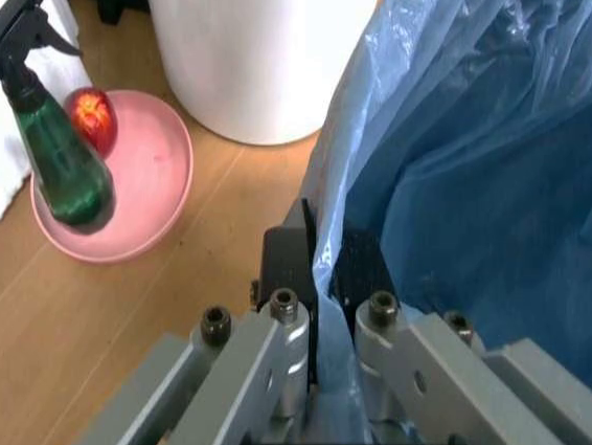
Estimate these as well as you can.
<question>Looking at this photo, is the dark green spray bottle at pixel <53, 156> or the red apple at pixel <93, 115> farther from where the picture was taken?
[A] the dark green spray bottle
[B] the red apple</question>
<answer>[B]</answer>
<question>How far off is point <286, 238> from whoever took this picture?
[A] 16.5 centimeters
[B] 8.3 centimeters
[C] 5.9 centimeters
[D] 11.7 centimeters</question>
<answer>[D]</answer>
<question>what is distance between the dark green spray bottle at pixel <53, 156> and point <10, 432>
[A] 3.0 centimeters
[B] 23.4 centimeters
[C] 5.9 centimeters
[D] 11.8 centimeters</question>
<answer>[B]</answer>
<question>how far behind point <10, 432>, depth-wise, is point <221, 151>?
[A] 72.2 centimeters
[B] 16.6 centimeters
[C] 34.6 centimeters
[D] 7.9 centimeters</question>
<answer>[B]</answer>
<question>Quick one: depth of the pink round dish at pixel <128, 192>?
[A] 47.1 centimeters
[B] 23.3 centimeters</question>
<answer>[A]</answer>
